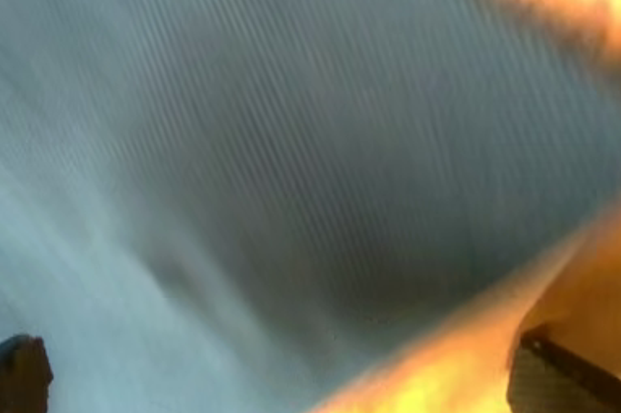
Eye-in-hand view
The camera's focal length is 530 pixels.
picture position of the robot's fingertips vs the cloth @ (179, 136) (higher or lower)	lower
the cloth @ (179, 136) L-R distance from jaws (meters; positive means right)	-0.021
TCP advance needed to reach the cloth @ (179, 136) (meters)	0.031
